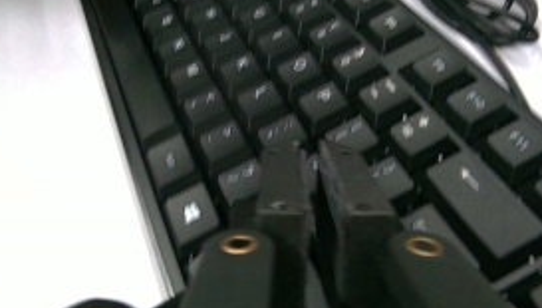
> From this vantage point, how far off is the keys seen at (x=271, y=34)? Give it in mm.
178 millimetres.
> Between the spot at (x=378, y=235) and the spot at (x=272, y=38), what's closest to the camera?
The spot at (x=378, y=235).
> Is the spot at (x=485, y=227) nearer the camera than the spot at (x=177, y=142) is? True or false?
True.
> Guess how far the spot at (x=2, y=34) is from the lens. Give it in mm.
251 millimetres.
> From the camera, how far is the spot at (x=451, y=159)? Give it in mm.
132 millimetres.
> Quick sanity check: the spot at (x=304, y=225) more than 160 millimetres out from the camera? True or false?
False.
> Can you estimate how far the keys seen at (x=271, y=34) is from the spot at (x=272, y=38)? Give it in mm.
3 millimetres.
